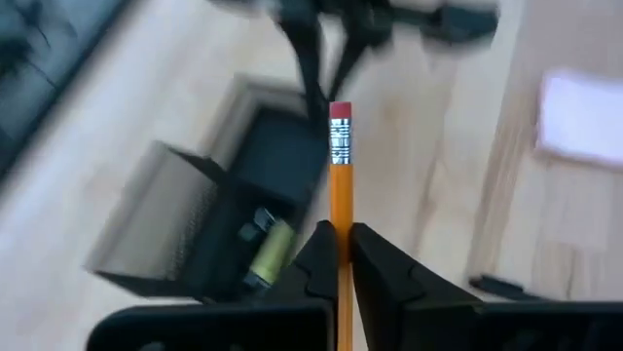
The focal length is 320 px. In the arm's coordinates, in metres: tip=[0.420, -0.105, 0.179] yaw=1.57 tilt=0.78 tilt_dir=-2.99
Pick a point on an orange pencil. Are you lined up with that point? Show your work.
Orange pencil: pixel (340, 185)
Spot straight below the gripper: (343, 233)
Gap right in the picture ≈ 0.001 m
Gap up in the picture ≈ 0.011 m
Picture right, in the arm's axes = (cos(yaw), sin(yaw)) = (cos(1.57), sin(1.57)) = (0.001, 1.000)
Picture up, in the arm's axes = (-sin(yaw), cos(yaw)) = (-1.000, 0.001)
Move = gap right × picture right + gap up × picture up = 0.001 × (0.001, 1.000) + 0.011 × (-1.000, 0.001) = (-0.011, 0.001) m
New position = tip + move = (0.420, -0.105) + (-0.011, 0.001) = (0.409, -0.104) m
Length of the move = √((-0.011)² + 0.001²) = 0.011 m
Lined up (within 0.02 m)? 0.011 < 0.02, so yes
